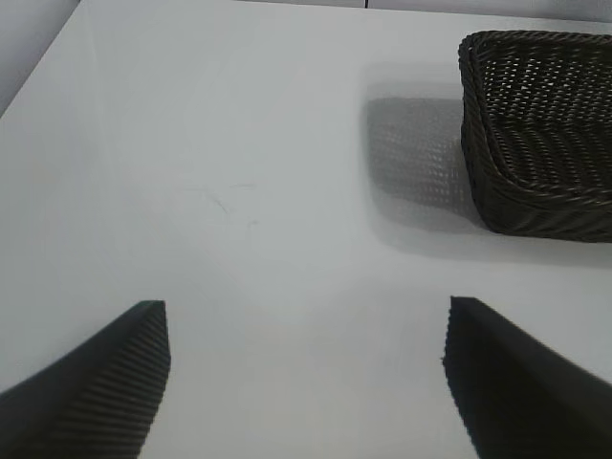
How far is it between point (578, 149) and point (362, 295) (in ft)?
0.921

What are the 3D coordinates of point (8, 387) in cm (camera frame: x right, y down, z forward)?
(-20.2, 11.4, 33.2)

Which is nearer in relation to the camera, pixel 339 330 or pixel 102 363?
pixel 102 363

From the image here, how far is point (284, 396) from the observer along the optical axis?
335 mm

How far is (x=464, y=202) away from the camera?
0.454 meters

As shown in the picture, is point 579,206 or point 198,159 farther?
point 198,159

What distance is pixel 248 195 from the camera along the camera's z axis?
447 millimetres

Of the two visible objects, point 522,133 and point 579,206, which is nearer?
point 579,206

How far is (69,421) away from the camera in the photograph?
6.9 centimetres

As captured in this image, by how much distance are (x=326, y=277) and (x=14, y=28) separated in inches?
17.98

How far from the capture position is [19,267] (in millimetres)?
387

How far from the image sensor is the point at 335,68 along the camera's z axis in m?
0.568

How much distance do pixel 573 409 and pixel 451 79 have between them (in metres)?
0.538

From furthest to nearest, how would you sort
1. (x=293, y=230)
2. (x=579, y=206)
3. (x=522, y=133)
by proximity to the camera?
(x=522, y=133) > (x=293, y=230) > (x=579, y=206)

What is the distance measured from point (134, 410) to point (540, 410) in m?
0.075

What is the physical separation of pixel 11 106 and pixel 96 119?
0.288 ft

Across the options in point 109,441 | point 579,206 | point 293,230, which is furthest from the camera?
point 293,230

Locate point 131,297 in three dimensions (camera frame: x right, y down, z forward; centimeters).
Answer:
(-13.6, 6.1, 37.5)

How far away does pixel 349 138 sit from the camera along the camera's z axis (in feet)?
1.641

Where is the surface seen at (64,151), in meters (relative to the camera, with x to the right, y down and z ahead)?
(-0.233, -0.062, 0.468)

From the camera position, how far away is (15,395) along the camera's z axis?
0.245ft

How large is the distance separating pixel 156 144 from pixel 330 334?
25.5 cm

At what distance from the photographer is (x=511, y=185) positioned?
35.4 cm
